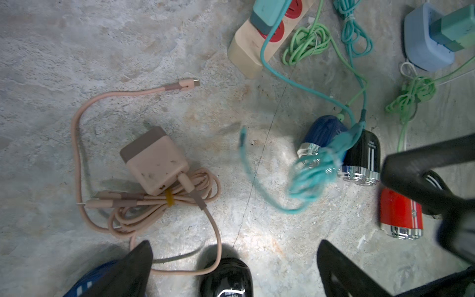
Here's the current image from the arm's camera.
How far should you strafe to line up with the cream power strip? right by 14 millimetres
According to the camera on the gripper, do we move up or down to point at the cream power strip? up
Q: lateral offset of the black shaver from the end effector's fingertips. right by 168 millimetres
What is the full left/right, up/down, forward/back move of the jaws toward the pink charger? left by 69 millimetres / up by 17 millimetres / forward by 63 millimetres
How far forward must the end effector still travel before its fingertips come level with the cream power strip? 150 millimetres
